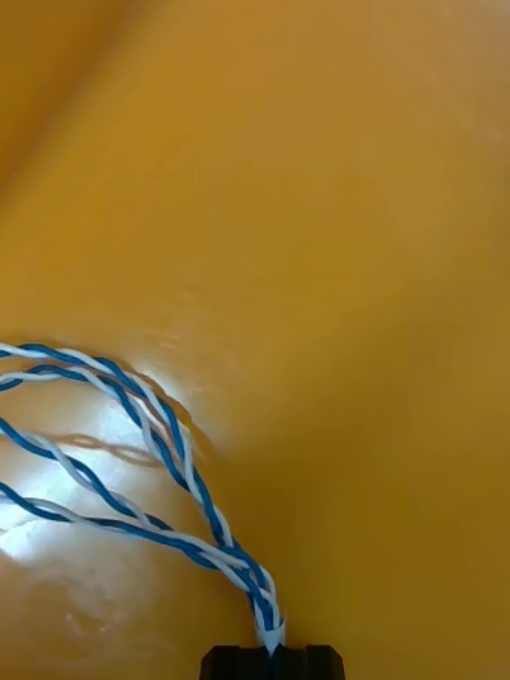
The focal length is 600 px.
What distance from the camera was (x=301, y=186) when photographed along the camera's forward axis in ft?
0.306

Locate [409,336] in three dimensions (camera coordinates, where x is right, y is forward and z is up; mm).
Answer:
(24, 93, 0)

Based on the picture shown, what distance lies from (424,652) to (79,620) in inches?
2.46

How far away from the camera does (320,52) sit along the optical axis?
0.298 ft

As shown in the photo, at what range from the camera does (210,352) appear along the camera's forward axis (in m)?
0.098

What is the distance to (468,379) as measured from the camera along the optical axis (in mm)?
93

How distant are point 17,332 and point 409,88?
74 millimetres

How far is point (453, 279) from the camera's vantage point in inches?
3.60

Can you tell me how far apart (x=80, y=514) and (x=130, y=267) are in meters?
0.045

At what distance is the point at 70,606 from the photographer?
10.8cm

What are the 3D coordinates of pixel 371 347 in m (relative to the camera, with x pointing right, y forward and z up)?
(0.019, 0.094, -0.001)

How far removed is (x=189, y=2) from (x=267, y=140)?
0.024 m

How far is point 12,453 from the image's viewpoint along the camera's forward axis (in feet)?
0.348

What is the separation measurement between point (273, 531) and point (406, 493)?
0.023 meters

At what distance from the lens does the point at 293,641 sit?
0.102 m

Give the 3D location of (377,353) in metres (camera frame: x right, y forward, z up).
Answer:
(0.020, 0.094, -0.002)

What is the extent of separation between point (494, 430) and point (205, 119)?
6.7 cm

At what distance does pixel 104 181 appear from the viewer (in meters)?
0.098
